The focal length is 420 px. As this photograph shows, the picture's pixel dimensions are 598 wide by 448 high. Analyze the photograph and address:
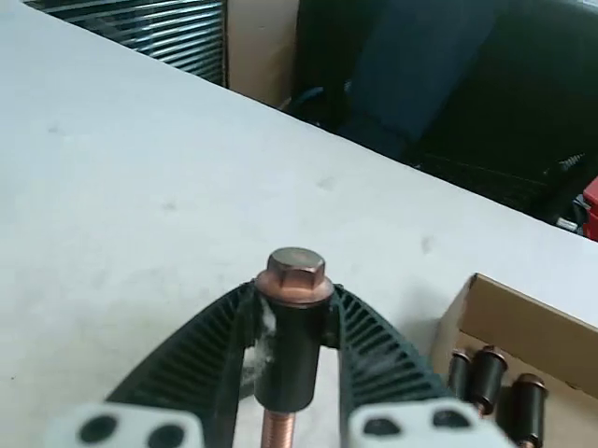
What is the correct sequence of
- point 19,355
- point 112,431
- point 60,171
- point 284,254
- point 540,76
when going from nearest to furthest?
point 112,431 → point 284,254 → point 19,355 → point 60,171 → point 540,76

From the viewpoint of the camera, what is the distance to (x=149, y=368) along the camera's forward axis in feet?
0.295

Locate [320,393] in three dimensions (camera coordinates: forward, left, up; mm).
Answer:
(244, -7, -98)

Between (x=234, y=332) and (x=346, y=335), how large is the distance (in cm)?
2.8

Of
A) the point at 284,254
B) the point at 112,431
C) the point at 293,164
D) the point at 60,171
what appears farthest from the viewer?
the point at 293,164

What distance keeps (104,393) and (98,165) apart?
0.692 feet

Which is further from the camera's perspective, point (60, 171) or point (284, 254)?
point (60, 171)

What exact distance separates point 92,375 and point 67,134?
251mm

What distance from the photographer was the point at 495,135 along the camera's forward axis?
0.591 metres

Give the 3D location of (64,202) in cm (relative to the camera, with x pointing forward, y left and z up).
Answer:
(32.1, 18.5, 1.7)

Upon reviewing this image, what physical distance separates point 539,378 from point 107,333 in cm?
26.1

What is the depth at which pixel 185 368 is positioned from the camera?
9.1cm

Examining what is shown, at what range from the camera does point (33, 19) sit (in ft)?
1.891

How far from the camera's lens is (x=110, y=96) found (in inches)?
17.93

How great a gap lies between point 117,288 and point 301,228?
5.78 inches

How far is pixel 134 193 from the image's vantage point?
34.3 cm

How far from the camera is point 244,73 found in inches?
51.22

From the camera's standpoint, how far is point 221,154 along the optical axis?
0.412 meters

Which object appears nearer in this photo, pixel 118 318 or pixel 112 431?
pixel 112 431

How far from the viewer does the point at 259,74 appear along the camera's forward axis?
1395 mm

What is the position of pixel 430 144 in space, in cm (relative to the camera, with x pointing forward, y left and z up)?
(62.6, -18.1, 11.9)

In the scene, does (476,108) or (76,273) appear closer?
(76,273)

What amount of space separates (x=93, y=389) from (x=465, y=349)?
0.745 feet
